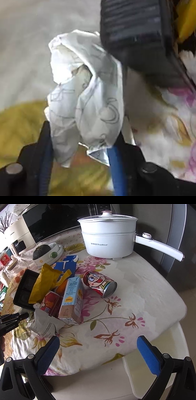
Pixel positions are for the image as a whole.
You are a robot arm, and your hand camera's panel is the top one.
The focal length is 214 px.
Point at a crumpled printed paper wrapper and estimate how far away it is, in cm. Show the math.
Position in the image: (88, 92)
Endpoints: (85, 31), (85, 145)
Size in the image = 145 - 31 = 114 px
True size ≈ 5.8 cm
Depth = focal length · true size / size in the image = 214 · 5.8 / 114 = 10.9 cm
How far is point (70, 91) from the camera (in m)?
0.104
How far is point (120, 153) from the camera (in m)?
0.091
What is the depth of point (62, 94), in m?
0.104
